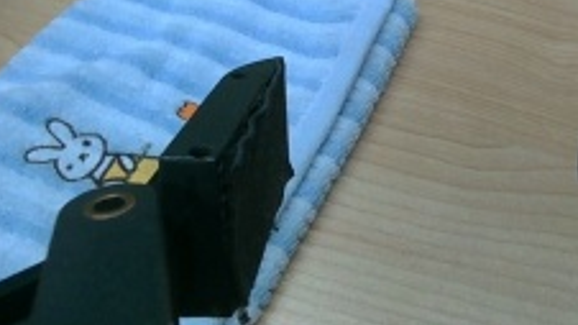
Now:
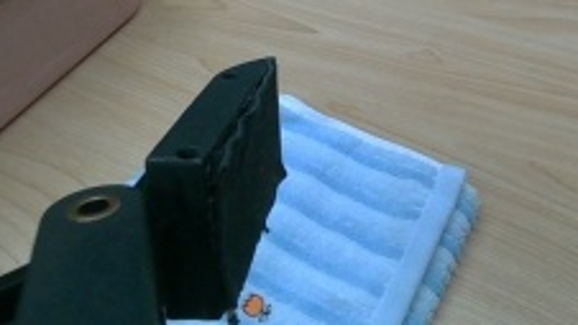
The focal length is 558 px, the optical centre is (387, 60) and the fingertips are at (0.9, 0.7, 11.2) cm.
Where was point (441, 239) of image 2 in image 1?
[377, 37]
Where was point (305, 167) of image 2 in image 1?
out of view
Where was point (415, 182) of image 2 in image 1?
out of view
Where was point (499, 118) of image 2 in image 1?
out of view
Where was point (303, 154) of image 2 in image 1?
out of view
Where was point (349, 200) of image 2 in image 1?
[284, 17]
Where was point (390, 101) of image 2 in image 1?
out of view
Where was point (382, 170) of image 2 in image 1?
out of view
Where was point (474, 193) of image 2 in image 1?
out of view
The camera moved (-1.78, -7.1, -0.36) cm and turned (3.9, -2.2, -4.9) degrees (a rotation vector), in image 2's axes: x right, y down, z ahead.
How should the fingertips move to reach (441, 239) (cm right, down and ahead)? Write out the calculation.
Match in image 1: (377, 37)
Lens distortion: small
Corrected for the turn = (377, 37) rotated by (-3.9, 2.2, 4.9) degrees = (399, 75)
Parallax in y = 75 − 239 = -164 px
Pixels from centre = 75 − 60 = 15 px
Depth = (focal length × move down − pixels from centre × move ahead) / parallax = (558 × (-7.1) − 15 × (-0.36)) / (-164) = (-3961.8 − (-5.4)) / (-164) = -3956.4 / (-164) = 24.1 cm
Right of the camera = (x − centre x) × depth / focal length = (441 − 387) × 24.1 / 558 = 2.3 cm
Down from the camera = (y − centre y) × depth / focal length = (239 − 60) × 24.1 / 558 = 7.7 cm
Offset = (right, down, depth) − fingertips = (2.3, 7.7, 24.1) − (0.9, 0.7, 11.2) = (1.4, 7.0, 12.9) cm
Between the fingers? no
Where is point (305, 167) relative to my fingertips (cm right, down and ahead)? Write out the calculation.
Match in image 1: out of view, so can't triangulate
Depth by eye ≈ 26.7 cm
Right of the camera = (x − centre x) × depth / focal length = (305 − 387) × 26.7 / 558 = -3.9 cm
Down from the camera = (y − centre y) × depth / focal length = (167 − 60) × 26.7 / 558 = 5.1 cm
Offset = (right, down, depth) − fingertips = (-3.9, 5.1, 26.7) − (0.9, 0.7, 11.2) = (-4.8, 4.4, 15.5) cm
Between the fingers? no
